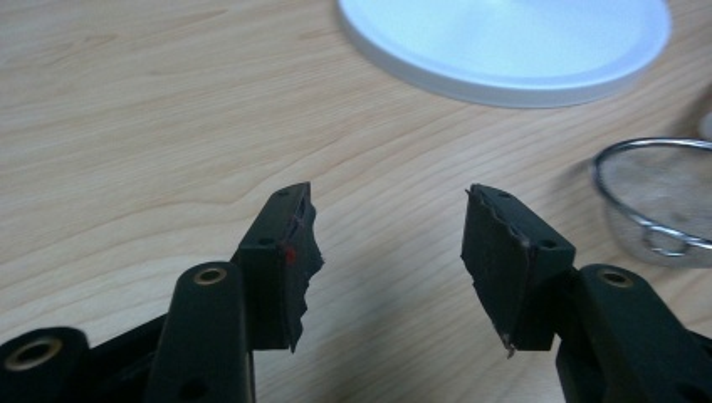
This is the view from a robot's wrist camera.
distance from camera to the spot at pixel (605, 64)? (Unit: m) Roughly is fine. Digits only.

0.20

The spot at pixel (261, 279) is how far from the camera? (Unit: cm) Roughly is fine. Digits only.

7

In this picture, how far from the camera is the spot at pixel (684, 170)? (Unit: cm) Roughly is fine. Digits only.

17

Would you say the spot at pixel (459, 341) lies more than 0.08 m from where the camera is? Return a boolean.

True

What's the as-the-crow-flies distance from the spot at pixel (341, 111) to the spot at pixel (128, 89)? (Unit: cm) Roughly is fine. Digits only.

12

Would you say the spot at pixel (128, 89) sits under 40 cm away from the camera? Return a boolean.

True

